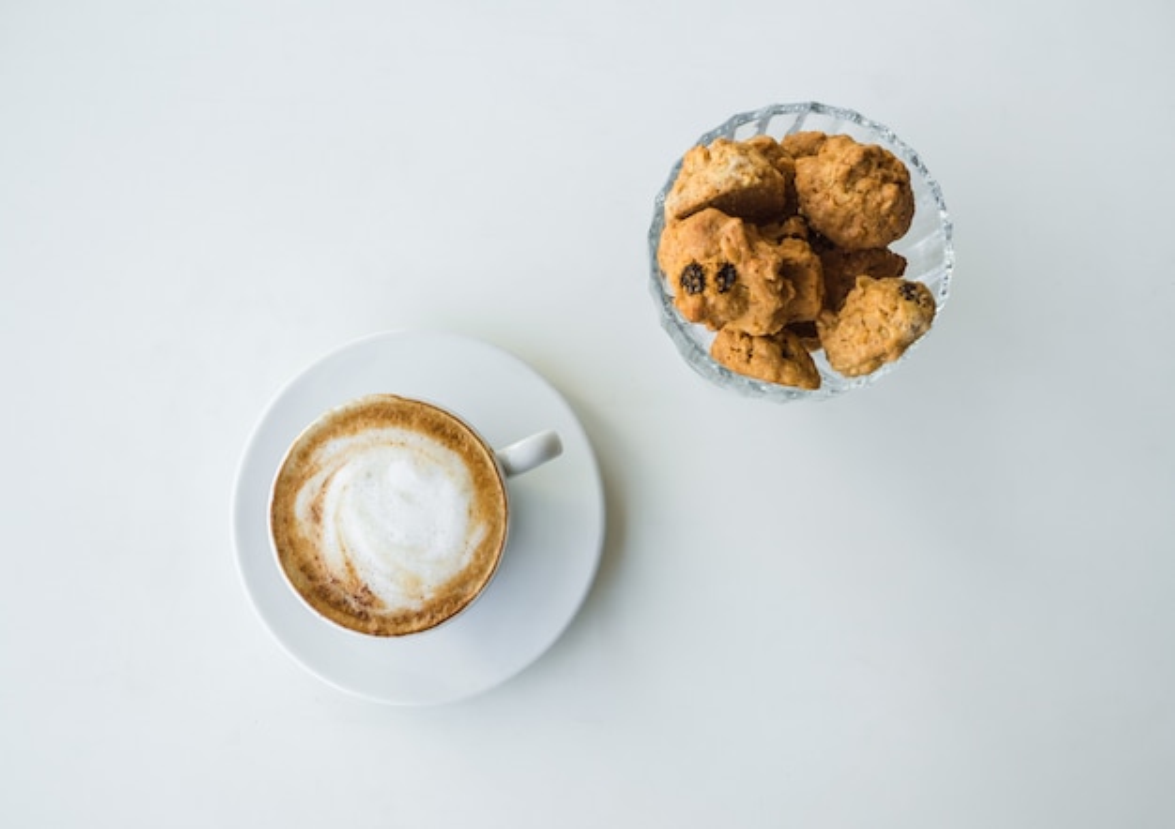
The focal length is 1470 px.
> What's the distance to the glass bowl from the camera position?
59.4 centimeters.
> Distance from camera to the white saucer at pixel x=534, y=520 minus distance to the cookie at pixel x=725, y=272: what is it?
8.0 centimeters.
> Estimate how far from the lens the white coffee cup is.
54.5 centimeters.
